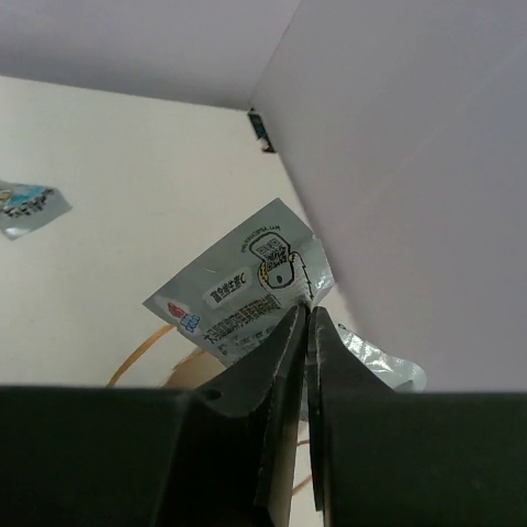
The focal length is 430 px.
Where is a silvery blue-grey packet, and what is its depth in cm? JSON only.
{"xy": [24, 208], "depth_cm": 54.8}
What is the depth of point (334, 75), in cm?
76.2
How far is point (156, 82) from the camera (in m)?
0.817
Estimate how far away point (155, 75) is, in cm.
80.2
